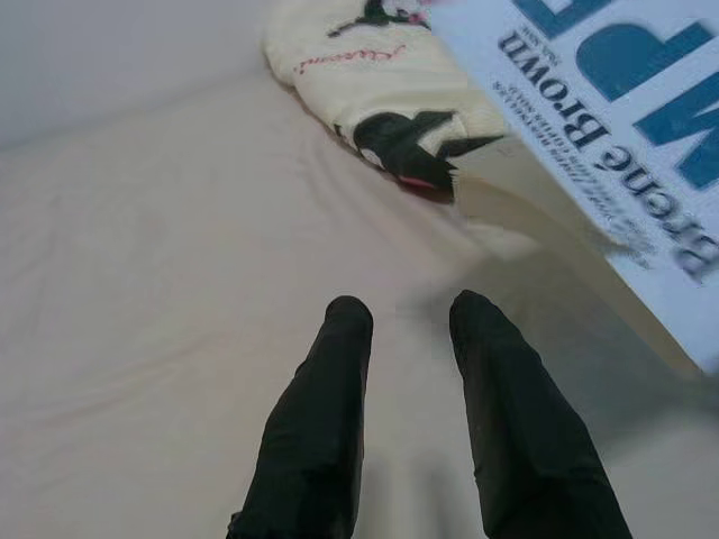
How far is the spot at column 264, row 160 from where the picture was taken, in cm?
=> Roughly 53 centimetres.
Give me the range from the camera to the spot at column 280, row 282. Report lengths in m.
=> Roughly 0.36 metres.
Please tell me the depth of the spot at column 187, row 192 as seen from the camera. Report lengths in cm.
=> Roughly 51 centimetres.
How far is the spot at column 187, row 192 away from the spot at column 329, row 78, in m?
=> Roughly 0.22 metres.
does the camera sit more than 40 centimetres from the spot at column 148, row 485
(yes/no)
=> No.
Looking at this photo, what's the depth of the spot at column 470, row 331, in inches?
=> Roughly 3 inches.
